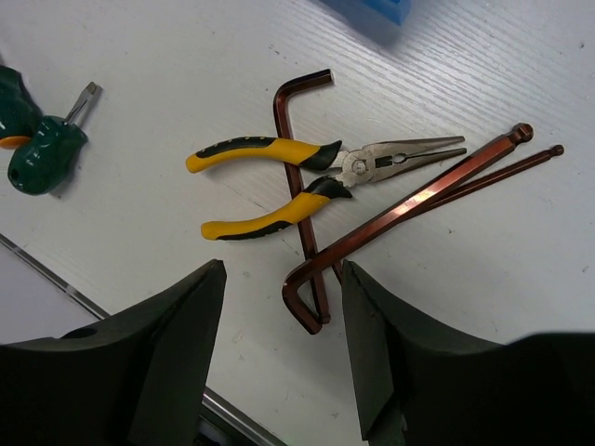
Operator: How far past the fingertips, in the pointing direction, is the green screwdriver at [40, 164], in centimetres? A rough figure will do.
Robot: Approx. 12 centimetres.
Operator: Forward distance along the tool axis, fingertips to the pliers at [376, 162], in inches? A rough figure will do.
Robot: Approx. 3 inches.
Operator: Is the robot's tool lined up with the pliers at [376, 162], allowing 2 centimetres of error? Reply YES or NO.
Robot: NO.
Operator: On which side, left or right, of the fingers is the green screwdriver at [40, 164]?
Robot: Left.
